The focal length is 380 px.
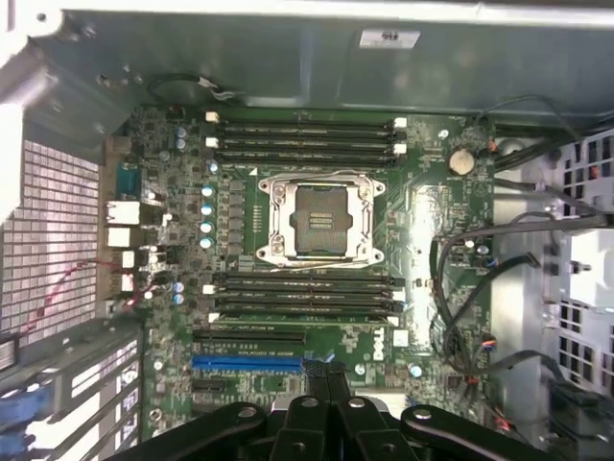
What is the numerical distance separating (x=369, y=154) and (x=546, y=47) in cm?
14.4

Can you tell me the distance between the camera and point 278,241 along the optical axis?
0.31 m

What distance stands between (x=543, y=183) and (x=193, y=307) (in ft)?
1.06

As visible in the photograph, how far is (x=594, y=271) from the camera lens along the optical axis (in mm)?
234

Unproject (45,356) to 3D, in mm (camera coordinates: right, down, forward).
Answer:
(-153, 71, 219)

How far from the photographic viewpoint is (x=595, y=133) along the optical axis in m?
0.30

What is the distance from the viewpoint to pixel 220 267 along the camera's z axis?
1.031 feet

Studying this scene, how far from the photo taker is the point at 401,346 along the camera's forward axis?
1.034 ft

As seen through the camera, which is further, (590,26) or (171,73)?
(171,73)

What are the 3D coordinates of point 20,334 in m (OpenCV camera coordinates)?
(-0.142, 0.050, 0.186)

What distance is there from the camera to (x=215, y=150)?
0.30m

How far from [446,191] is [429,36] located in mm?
148

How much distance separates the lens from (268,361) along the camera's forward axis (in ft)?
1.00

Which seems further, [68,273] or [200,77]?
[200,77]

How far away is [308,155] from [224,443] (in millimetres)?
254

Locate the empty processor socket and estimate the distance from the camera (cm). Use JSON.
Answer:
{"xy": [320, 220], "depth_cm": 31.3}

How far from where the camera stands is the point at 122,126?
301 mm

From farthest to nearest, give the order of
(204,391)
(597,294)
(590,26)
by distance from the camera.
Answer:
(204,391)
(597,294)
(590,26)
